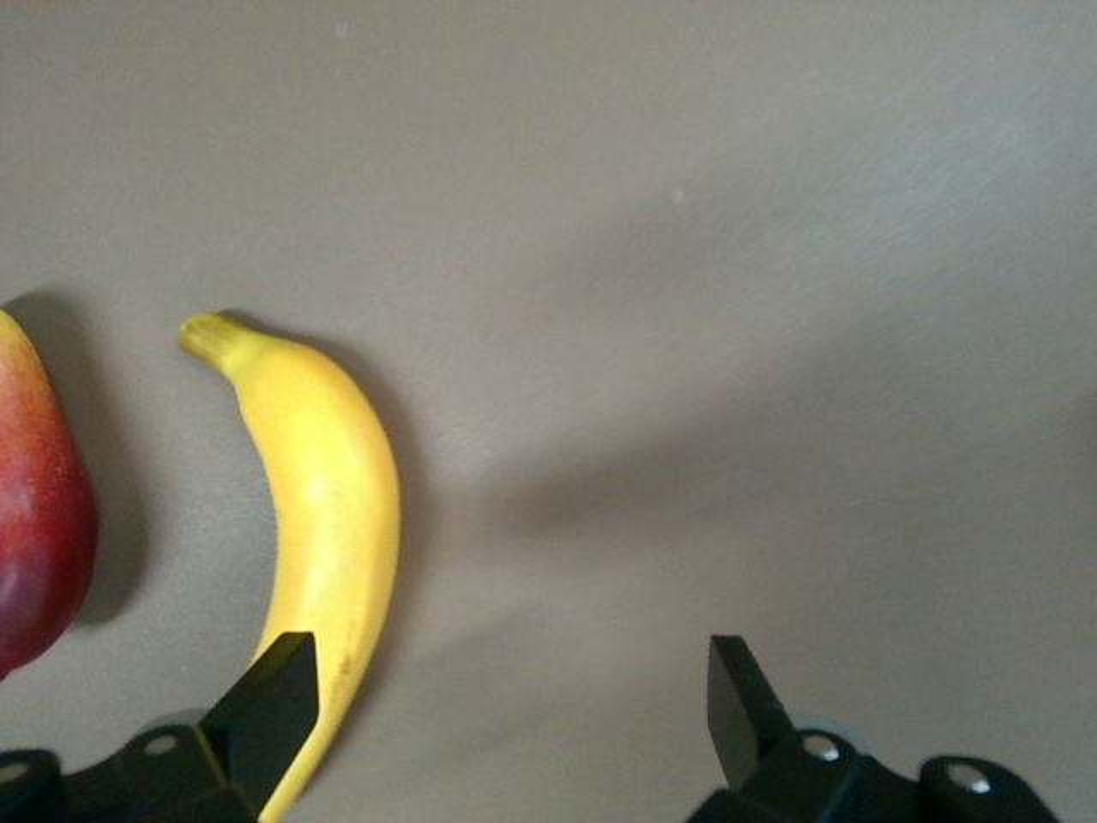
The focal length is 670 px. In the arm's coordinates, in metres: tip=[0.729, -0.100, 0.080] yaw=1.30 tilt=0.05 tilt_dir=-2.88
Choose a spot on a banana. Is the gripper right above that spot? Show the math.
Banana: pixel (328, 498)
Spot straight below the gripper: (531, 582)
Offset right in the image ≈ -0.060 m
Offset up in the image ≈ 0.036 m
Image right, in the arm's axes = (cos(yaw), sin(yaw)) = (cos(1.30), sin(1.30)) = (0.267, 0.964)
Image up, in the arm's axes = (-sin(yaw), cos(yaw)) = (-0.964, 0.267)
Move = offset right × image right + offset up × image up = -0.060 × (0.267, 0.964) + 0.036 × (-0.964, 0.267) = (-0.051, -0.048) m
Goal = tip + move = (0.729, -0.100) + (-0.051, -0.048) = (0.678, -0.148) m
Distance to move = √((-0.051)² + (-0.048)²) = 0.070 m
Lined up (within 0.02 m)? 0.070 ≥ 0.02, so no
